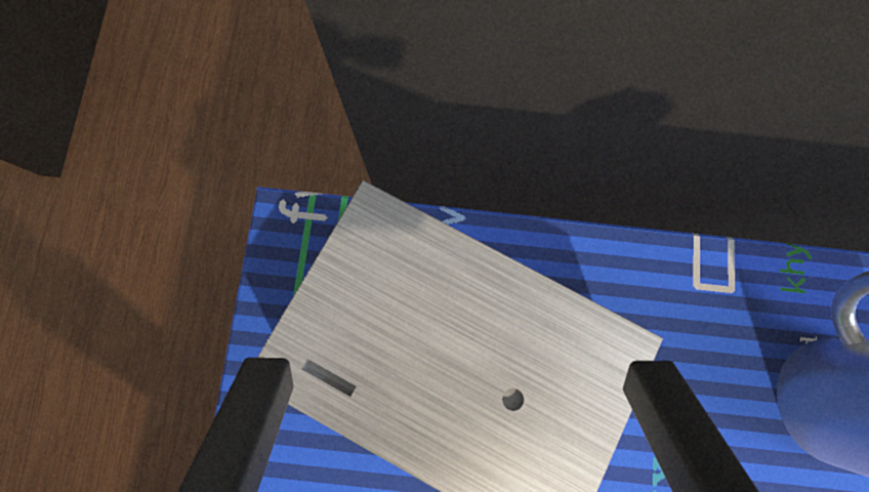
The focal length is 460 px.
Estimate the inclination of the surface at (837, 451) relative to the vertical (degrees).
0 deg.

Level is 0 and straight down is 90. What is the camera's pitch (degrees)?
79 deg.

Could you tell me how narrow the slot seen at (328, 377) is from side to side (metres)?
0.005 m.

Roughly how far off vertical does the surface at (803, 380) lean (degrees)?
0 deg.

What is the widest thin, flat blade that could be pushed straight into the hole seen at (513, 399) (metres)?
0.010 m.

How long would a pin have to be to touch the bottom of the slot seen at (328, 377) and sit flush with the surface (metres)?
0.008 m.

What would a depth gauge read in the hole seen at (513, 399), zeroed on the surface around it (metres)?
0.006 m.

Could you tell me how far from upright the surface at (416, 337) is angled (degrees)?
90 deg.

